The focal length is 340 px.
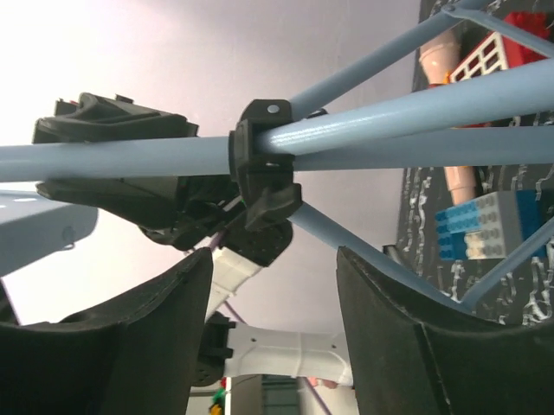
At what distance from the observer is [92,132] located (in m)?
0.16

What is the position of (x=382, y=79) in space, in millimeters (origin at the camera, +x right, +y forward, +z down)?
(202, 651, -255)

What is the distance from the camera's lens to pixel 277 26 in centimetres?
62.0

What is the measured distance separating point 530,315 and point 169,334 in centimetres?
38.2

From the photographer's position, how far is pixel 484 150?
150 mm

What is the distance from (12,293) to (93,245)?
0.861ft

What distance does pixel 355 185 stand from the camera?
740 millimetres

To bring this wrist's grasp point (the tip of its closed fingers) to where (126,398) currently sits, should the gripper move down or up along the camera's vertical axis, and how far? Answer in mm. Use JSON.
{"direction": "down", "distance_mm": 18}

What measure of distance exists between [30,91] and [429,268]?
0.81m

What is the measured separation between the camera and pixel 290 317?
0.88 metres

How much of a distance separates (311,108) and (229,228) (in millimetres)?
176

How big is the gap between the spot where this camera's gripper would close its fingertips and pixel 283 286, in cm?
71.4

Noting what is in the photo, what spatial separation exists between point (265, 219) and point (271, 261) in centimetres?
21.1

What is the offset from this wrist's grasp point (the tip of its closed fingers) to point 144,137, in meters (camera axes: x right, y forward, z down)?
(-0.073, 0.041, -0.061)

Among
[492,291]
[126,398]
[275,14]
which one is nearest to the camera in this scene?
[126,398]

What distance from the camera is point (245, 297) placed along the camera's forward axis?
2.793 ft

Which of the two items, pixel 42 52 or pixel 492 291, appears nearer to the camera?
pixel 492 291

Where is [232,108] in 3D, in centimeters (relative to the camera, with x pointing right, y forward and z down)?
(-9.0, 67.5, -20.4)

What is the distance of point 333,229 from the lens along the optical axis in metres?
0.18

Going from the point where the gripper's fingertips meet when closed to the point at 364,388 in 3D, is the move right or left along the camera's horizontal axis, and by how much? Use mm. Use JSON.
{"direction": "right", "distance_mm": 28}

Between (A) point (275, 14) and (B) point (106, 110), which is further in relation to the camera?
(A) point (275, 14)

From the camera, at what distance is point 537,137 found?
0.15 meters

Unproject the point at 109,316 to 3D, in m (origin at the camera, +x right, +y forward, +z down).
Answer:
(-0.037, 0.074, 0.023)

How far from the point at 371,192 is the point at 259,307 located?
1.312 feet

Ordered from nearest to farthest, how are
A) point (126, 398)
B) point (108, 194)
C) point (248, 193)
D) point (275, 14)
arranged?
point (126, 398)
point (248, 193)
point (108, 194)
point (275, 14)

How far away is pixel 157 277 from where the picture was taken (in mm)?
103

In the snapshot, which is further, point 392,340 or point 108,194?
point 108,194
